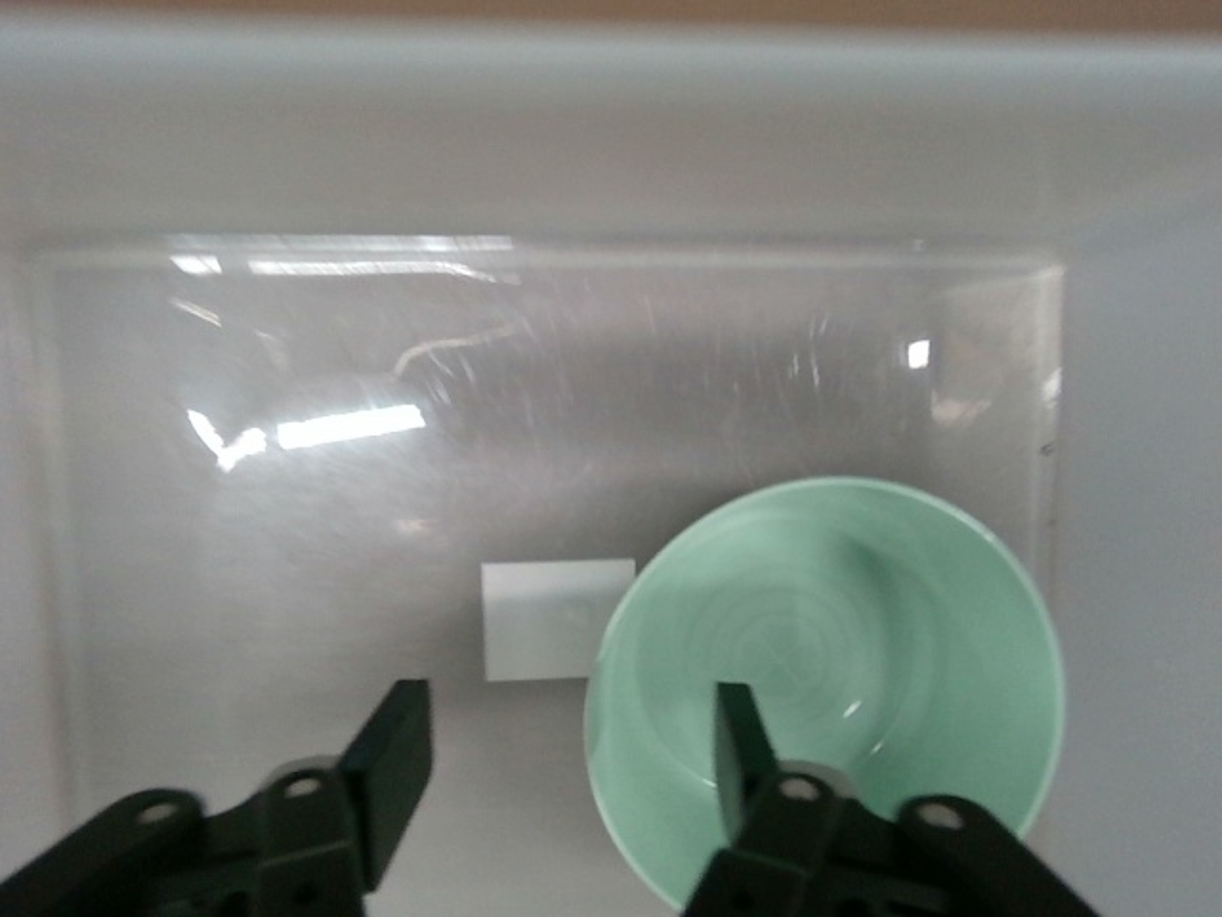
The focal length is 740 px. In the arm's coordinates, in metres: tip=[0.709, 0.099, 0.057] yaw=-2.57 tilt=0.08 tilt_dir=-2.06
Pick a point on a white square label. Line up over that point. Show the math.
White square label: pixel (554, 618)
Spot straight below the gripper: (569, 666)
Offset right in the image ≈ -0.004 m
Offset up in the image ≈ 0.016 m
Image right, in the arm's axes = (cos(yaw), sin(yaw)) = (cos(-2.57), sin(-2.57)) = (-0.841, -0.541)
Image up, in the arm's axes = (-sin(yaw), cos(yaw)) = (0.541, -0.841)
Move = offset right × image right + offset up × image up = -0.004 × (-0.841, -0.541) + 0.016 × (0.541, -0.841) = (0.012, -0.011) m
Goal = tip + move = (0.709, 0.099) + (0.012, -0.011) = (0.721, 0.088) m
Distance to move = √(0.012² + (-0.011)²) = 0.016 m
Already lined up (within 0.02 m)? 0.016 < 0.02, so yes
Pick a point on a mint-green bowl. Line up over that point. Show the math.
Mint-green bowl: pixel (841, 667)
Spot straight below the gripper: (569, 666)
Offset right in the image ≈ 0.083 m
Offset up in the image ≈ -0.004 m
Image right, in the arm's axes = (cos(yaw), sin(yaw)) = (cos(-2.57), sin(-2.57)) = (-0.841, -0.541)
Image up, in the arm's axes = (-sin(yaw), cos(yaw)) = (0.541, -0.841)
Move = offset right × image right + offset up × image up = 0.083 × (-0.841, -0.541) + (-0.004) × (0.541, -0.841) = (-0.072, -0.042) m
Goal = tip + move = (0.709, 0.099) + (-0.072, -0.042) = (0.637, 0.057) m
Distance to move = √((-0.072)² + (-0.042)²) = 0.083 m
Already lined up (within 0.02 m)? 0.083 ≥ 0.02, so no
